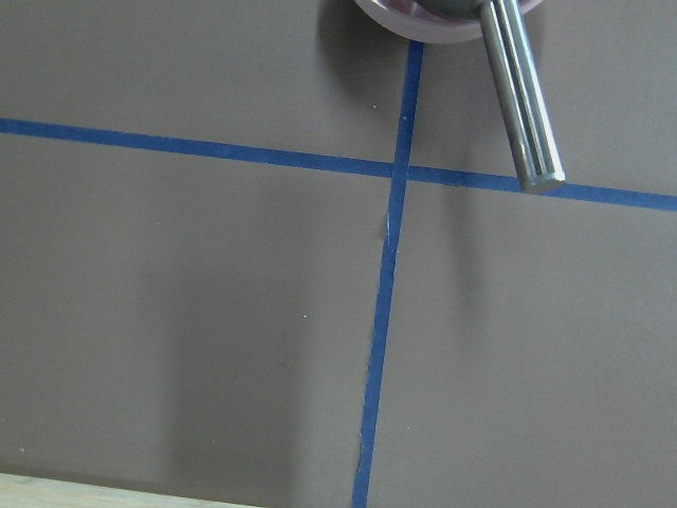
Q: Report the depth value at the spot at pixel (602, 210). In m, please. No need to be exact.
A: About 0.33 m.
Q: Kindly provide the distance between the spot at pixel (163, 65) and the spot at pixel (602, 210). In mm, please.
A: About 312 mm.
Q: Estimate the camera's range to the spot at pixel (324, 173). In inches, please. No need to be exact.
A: About 13 in.
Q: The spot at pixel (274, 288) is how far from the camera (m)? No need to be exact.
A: About 0.33 m.
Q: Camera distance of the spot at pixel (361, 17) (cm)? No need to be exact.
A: About 33 cm.
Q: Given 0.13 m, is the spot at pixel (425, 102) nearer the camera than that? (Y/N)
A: N.
